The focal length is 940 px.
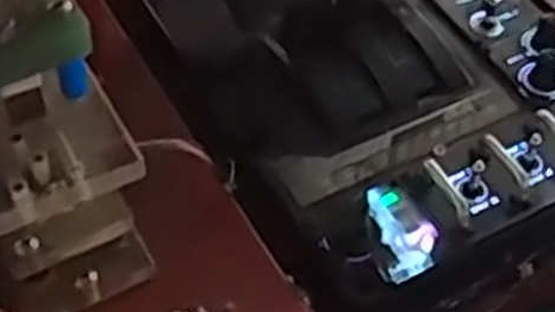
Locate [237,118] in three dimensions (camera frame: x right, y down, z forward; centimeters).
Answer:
(-1.8, -1.8, 44.3)

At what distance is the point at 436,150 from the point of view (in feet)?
1.411

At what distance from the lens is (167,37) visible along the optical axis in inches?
18.82

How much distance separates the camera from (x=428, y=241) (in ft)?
1.306

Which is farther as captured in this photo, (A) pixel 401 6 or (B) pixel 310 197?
(A) pixel 401 6

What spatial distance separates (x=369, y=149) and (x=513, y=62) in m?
0.097

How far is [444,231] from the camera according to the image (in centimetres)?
39.8

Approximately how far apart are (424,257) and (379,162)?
0.055 m

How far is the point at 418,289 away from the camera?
0.392 meters

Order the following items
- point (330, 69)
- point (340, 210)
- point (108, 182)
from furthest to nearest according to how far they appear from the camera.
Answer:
point (330, 69) > point (340, 210) > point (108, 182)

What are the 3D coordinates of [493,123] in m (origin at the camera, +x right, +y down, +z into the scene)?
(0.103, -0.015, 0.439)

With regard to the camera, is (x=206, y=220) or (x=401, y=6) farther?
(x=401, y=6)

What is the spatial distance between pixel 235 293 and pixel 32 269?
0.248ft

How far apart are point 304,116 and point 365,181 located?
4.5 cm

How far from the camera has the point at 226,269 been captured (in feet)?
1.238

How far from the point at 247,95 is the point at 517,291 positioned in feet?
0.523

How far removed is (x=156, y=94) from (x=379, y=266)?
0.131 meters

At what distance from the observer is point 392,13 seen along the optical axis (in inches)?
18.60

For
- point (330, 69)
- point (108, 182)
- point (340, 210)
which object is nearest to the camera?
point (108, 182)

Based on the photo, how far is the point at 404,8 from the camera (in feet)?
1.555

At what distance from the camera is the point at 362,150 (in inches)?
17.02

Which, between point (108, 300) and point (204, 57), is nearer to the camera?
point (108, 300)

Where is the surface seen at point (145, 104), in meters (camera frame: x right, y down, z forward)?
(-0.060, -0.024, 0.436)
